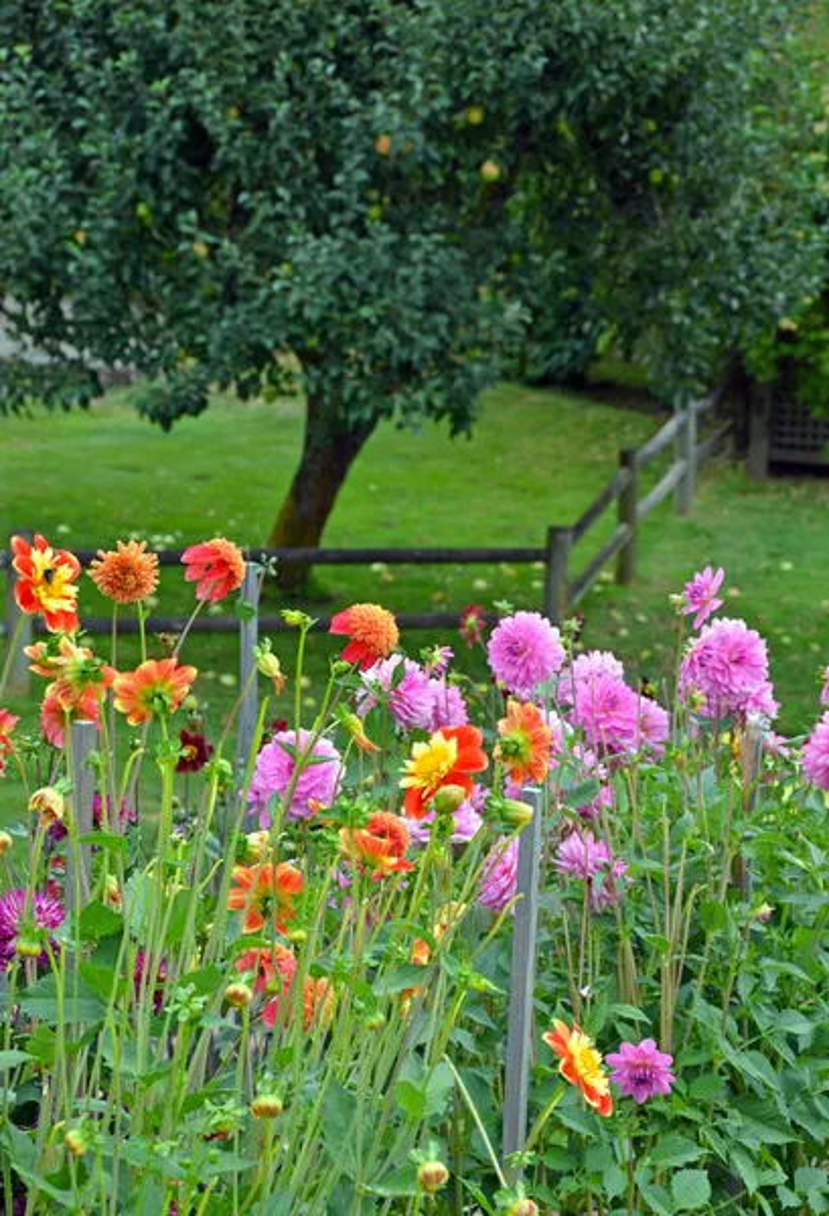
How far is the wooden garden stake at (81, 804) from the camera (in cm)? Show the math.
Opposite edges: (83, 721), (78, 909)
Actual size ≈ 23.6 cm
Size in the image = √((83 - 78)² + (909 - 721)²) = 188 px
Focal length ≈ 1880 px
Distance from the camera = focal length × actual size / size in the image = 1880 × 23.6 / 188 = 236.0 cm
